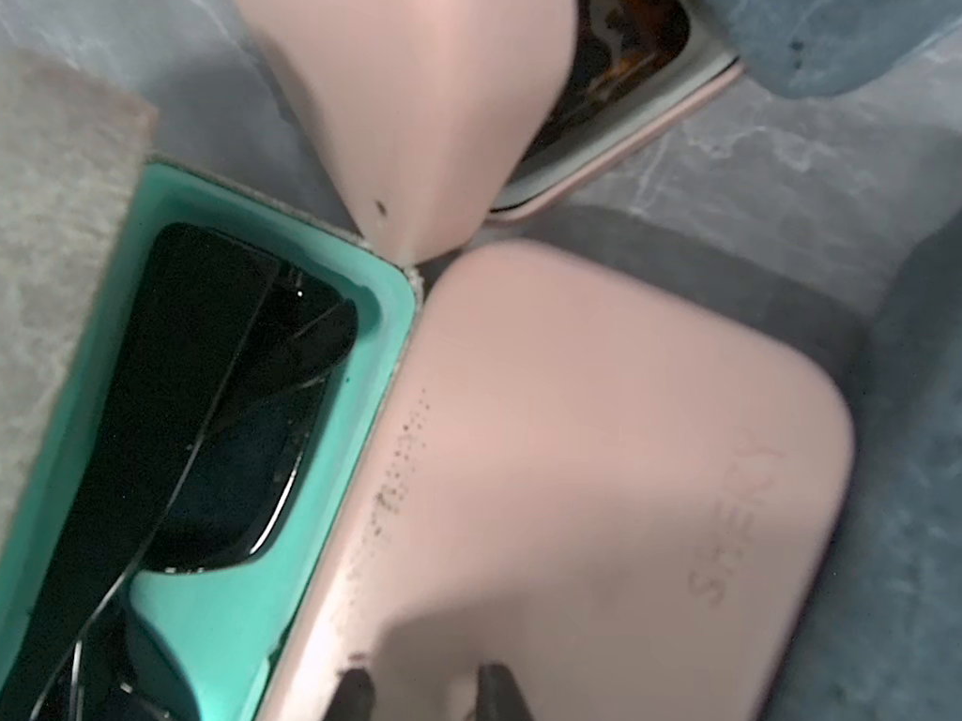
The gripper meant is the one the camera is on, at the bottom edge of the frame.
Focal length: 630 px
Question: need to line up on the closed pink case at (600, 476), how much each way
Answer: Right: 2.9 centimeters and up: 3.1 centimeters

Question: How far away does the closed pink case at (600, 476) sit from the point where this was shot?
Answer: 9.2 centimeters

